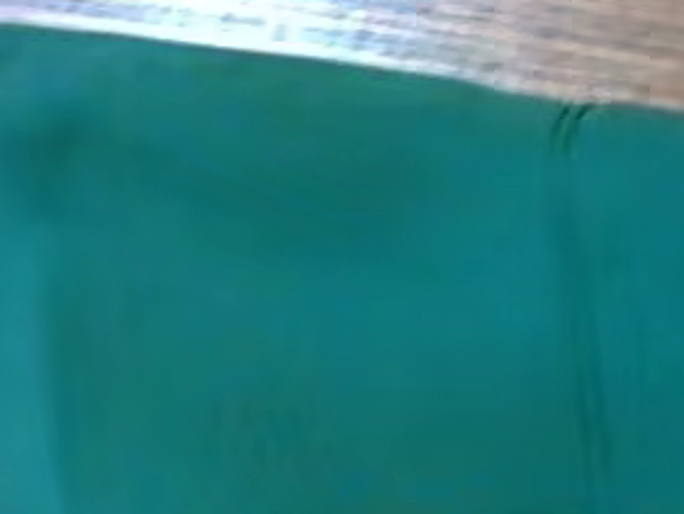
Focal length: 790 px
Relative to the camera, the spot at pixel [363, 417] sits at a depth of 11.8 centimetres.
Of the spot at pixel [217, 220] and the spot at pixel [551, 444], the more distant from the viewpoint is the spot at pixel [217, 220].
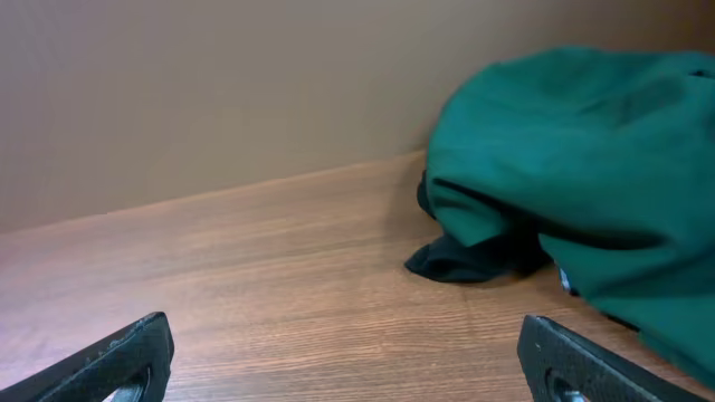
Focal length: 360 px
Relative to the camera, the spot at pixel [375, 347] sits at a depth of 29.4 centimetres.
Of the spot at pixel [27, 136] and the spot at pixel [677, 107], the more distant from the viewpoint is the spot at pixel [27, 136].
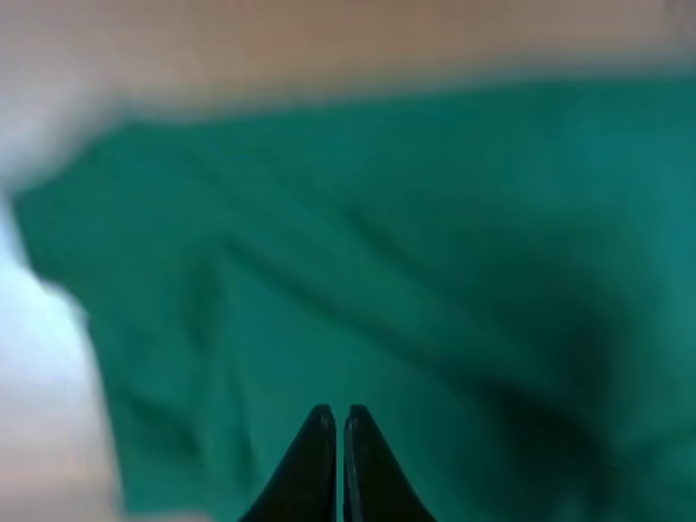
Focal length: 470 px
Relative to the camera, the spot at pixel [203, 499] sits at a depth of 27.8 centimetres.
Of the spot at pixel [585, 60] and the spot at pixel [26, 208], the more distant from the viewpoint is the spot at pixel [585, 60].
